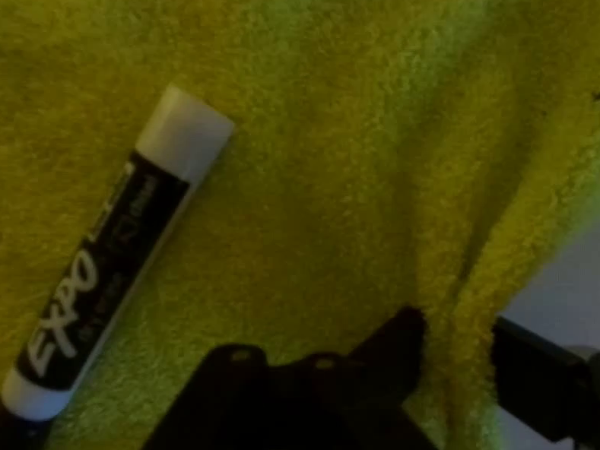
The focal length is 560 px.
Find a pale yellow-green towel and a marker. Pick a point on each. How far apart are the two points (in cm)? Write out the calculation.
Pale yellow-green towel: pixel (306, 168), depth: about 15.1 cm
Marker: pixel (97, 282), depth: about 14.4 cm
Difference across the image: about 6.2 cm
Depth difference = 15.1 - 14.4 = 0.7 cm
Straight-line distance = sqrt(difference across the image^2 + depth difference^2) = sqrt(6.2^2 + 0.7^2) = 6.2 cm
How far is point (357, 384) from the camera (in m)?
0.109
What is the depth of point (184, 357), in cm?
15.8
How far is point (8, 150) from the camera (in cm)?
14.9
